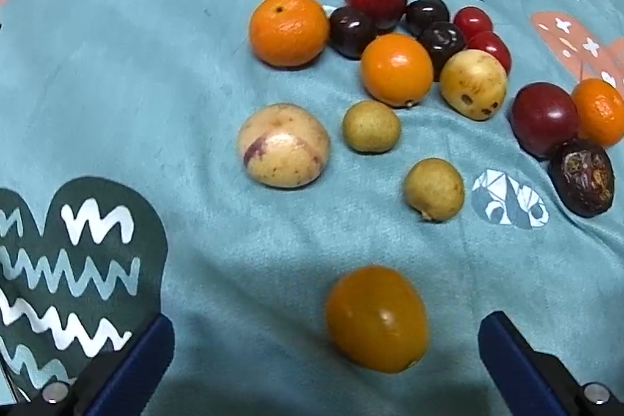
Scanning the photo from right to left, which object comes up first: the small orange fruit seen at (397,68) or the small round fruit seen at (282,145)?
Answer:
the small orange fruit
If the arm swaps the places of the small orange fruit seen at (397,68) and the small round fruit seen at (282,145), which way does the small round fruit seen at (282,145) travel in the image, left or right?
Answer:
right
